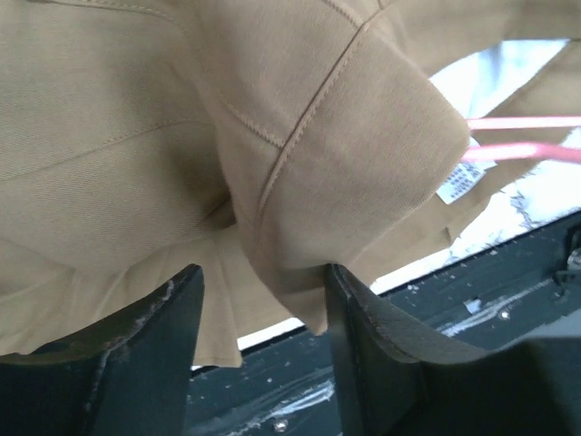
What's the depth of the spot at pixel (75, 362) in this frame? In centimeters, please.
5.6 cm
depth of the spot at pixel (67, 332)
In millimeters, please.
200 mm
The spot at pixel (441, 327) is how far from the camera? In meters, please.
0.356 m
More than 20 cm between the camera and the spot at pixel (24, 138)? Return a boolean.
false
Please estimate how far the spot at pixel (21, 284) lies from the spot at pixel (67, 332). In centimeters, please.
3.5 cm
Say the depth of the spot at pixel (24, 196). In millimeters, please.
128 mm
